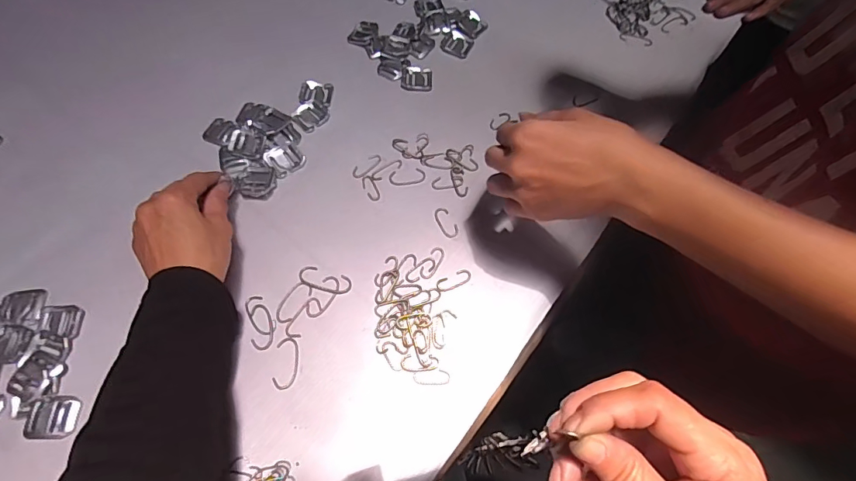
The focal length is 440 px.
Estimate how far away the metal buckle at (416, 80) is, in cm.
49.6
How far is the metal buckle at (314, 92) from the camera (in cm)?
48.4
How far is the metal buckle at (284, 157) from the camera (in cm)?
44.6
